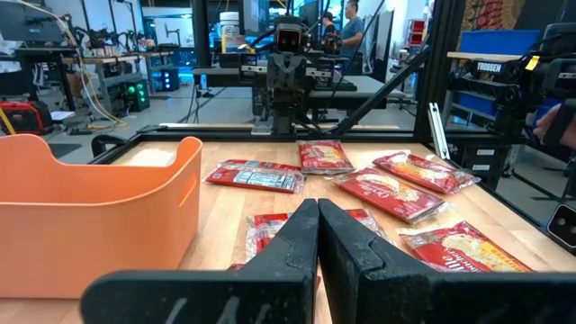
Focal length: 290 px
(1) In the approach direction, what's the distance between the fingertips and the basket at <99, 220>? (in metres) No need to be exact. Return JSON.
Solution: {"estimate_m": 0.10}
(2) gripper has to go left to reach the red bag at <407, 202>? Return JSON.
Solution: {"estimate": false}
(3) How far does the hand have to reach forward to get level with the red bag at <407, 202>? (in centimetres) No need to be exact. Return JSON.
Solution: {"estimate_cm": 30}
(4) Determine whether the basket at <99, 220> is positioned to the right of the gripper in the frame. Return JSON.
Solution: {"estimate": false}
